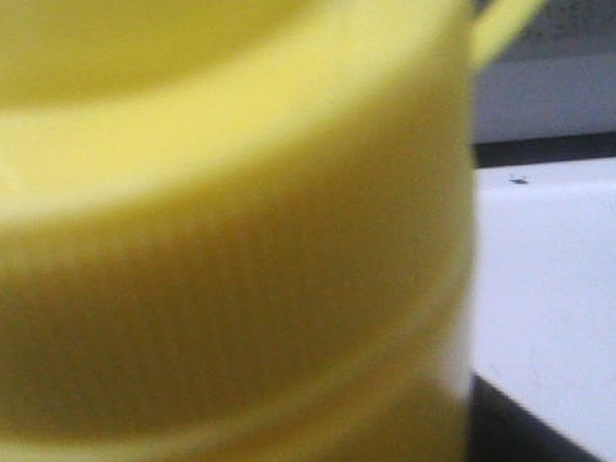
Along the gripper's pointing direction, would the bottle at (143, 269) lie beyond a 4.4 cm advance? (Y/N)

Y

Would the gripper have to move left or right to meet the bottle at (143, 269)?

left

